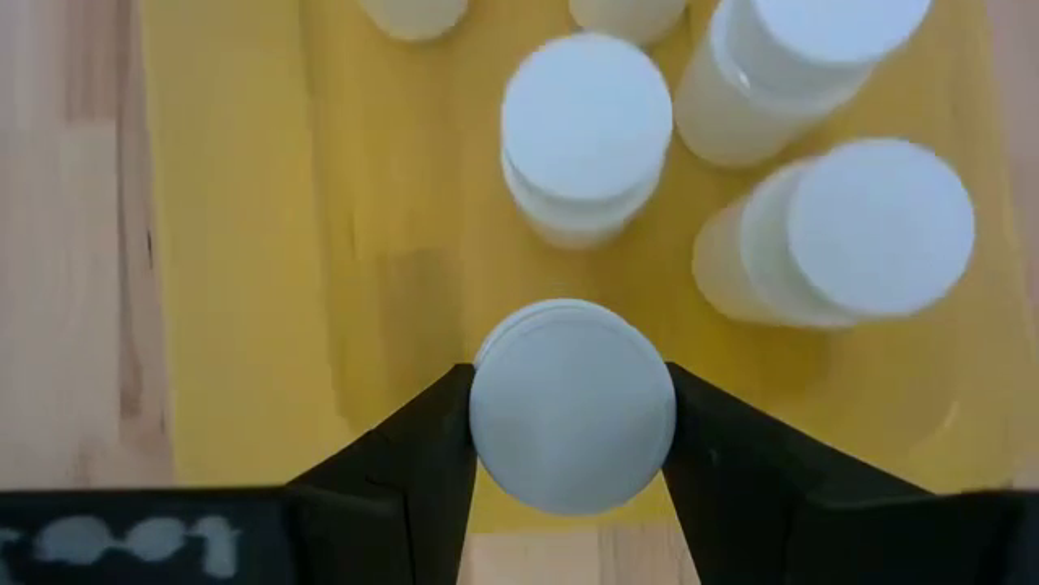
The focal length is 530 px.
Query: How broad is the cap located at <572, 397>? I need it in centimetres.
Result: Roughly 3.4 cm
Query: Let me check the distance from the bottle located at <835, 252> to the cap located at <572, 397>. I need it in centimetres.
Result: Roughly 6.0 cm
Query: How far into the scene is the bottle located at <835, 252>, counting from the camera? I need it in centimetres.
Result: Roughly 10.1 cm
